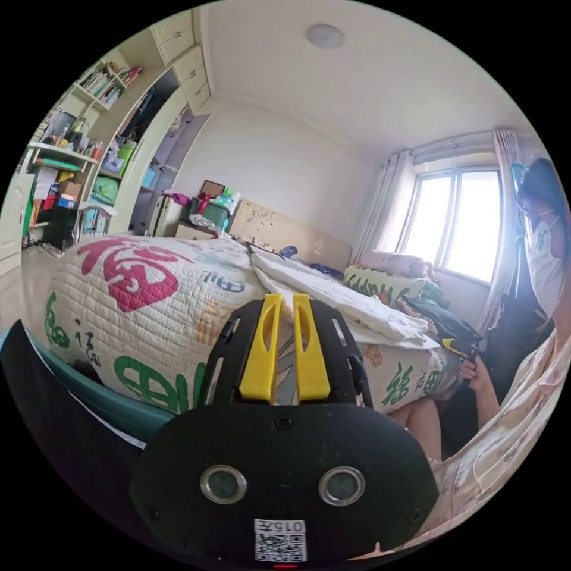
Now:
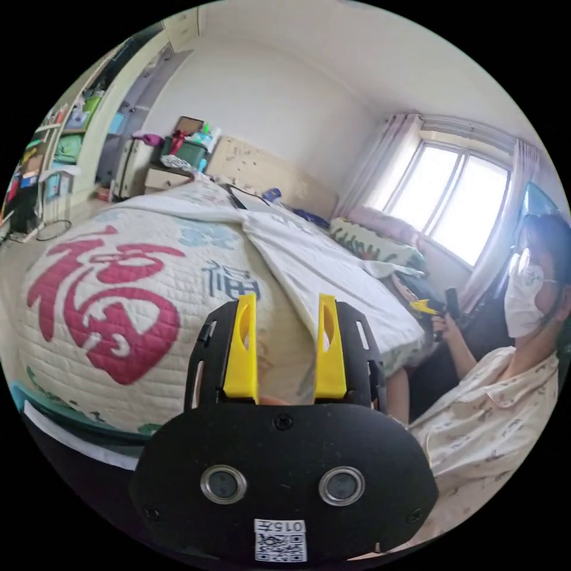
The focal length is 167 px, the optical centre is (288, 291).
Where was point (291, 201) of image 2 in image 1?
[307, 257]
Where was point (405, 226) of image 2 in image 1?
[414, 260]
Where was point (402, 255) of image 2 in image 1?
[414, 288]
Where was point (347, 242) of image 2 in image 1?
[361, 287]
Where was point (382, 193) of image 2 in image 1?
[390, 236]
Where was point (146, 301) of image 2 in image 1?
[159, 270]
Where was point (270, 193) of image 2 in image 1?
[287, 250]
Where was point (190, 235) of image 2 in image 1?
[203, 258]
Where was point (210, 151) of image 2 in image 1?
[232, 213]
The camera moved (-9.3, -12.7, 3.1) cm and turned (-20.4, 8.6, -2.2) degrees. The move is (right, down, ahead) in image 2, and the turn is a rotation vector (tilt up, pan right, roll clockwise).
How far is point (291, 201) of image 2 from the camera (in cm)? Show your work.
Same point in image 1: (307, 257)
Lens distortion: too large to triangulate
Depth by eye ≈ 280.7 cm
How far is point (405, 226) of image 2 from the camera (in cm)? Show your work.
Same point in image 1: (414, 260)
Lens distortion: too large to triangulate
Depth by eye ≈ 140.9 cm
